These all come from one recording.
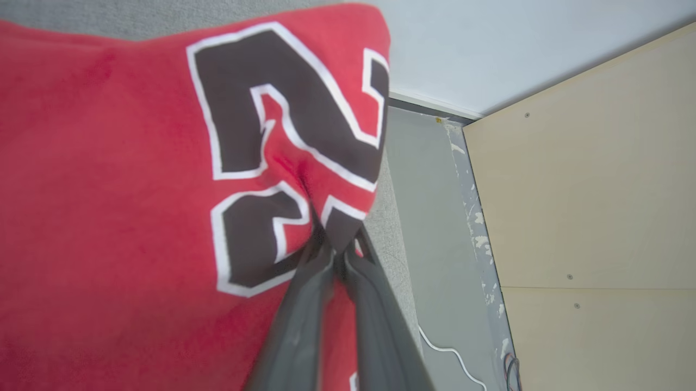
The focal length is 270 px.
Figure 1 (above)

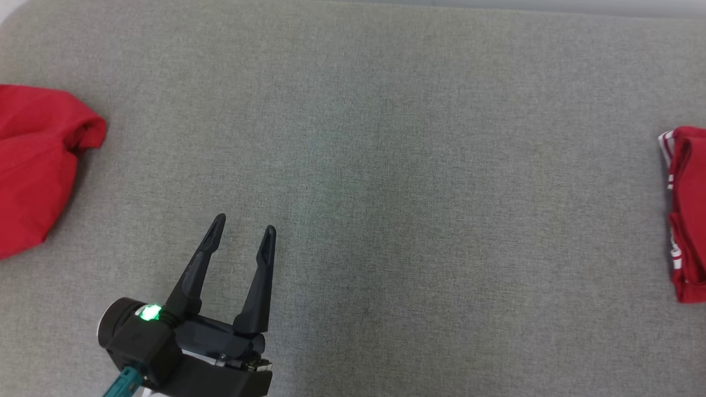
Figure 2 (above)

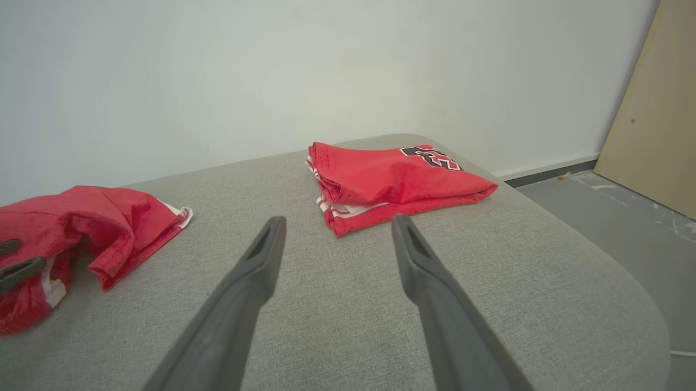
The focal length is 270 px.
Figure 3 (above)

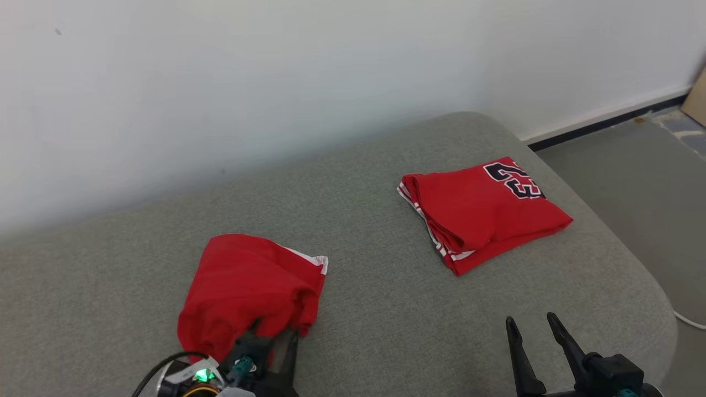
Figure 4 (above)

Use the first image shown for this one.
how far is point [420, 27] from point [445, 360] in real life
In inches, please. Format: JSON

{"value_in": 30.5}

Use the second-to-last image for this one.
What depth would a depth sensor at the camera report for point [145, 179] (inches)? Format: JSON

{"value_in": 25.1}

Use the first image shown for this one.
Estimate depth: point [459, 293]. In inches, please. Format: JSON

{"value_in": 31.0}

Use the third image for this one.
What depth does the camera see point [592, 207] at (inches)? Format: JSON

{"value_in": 32.2}

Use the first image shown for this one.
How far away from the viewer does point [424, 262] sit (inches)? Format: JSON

{"value_in": 28.6}

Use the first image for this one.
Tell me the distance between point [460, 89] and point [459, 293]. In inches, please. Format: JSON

{"value_in": 23.3}

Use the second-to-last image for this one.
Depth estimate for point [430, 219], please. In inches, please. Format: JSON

{"value_in": 12.1}

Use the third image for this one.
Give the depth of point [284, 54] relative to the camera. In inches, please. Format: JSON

{"value_in": 22.8}

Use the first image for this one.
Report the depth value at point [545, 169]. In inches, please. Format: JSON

{"value_in": 31.3}

